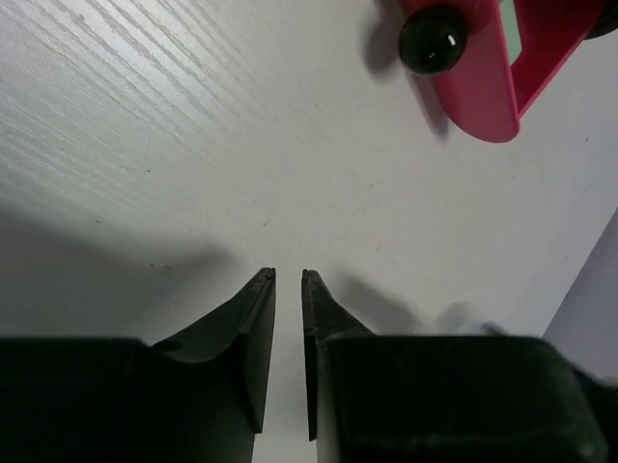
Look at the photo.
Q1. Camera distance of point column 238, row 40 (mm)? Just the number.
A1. 143

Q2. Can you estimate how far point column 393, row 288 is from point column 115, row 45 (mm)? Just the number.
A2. 233

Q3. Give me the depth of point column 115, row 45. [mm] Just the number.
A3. 119

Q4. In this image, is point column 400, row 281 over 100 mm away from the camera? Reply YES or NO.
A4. YES

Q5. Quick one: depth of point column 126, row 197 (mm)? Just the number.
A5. 138

